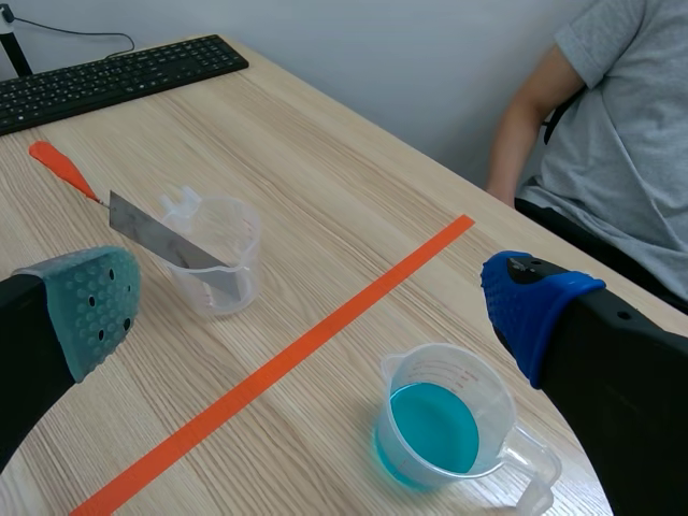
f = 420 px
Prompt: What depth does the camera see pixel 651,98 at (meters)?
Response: 0.621 meters

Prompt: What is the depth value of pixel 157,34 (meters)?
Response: 0.826 meters

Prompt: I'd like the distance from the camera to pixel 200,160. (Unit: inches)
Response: 22.3 inches

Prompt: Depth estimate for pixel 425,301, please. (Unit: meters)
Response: 0.449 meters

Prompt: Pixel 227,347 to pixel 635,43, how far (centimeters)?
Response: 71.9 centimeters

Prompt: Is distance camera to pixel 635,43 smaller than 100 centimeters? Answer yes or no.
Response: yes

